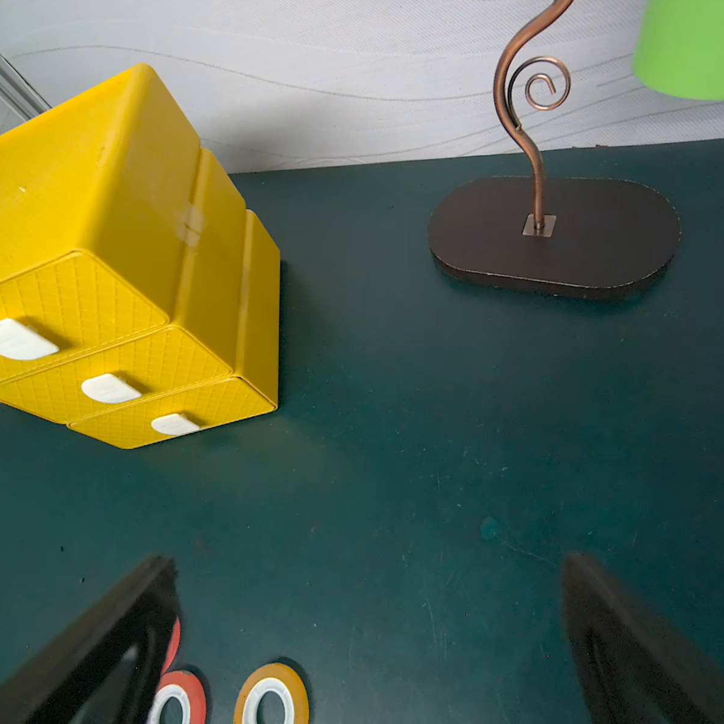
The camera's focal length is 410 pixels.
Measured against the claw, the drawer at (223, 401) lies left.
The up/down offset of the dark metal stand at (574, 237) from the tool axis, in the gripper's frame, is one centimetre up.
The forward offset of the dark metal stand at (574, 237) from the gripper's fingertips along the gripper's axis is thirty-one centimetres.
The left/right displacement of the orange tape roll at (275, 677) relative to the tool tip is six centimetres to the left.
